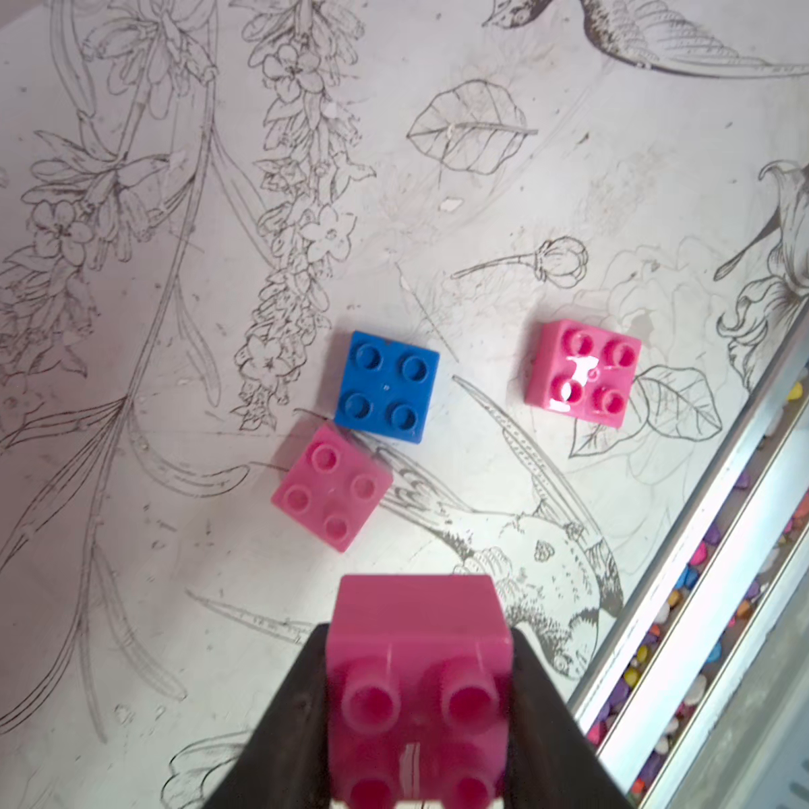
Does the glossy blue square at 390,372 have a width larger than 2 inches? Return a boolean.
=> false
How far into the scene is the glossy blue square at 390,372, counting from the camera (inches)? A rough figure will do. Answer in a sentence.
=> I'd estimate 6 inches.
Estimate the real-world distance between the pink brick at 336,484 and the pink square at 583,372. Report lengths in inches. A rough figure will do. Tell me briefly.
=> Roughly 4 inches in a straight line.
